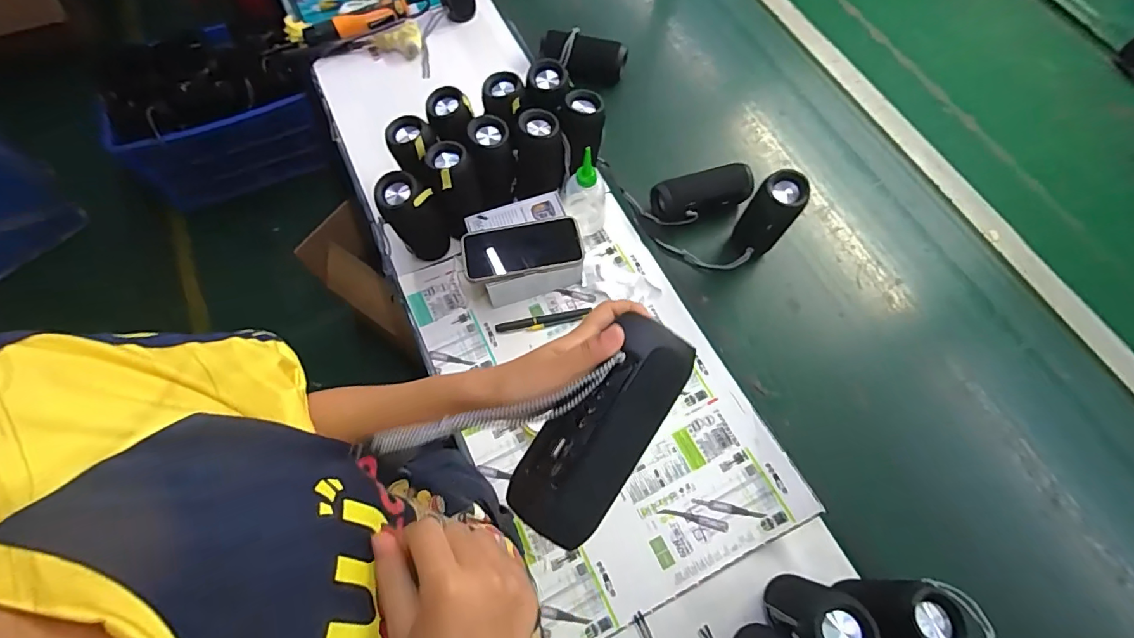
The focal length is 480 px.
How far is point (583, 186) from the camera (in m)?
0.679
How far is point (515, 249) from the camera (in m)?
0.655
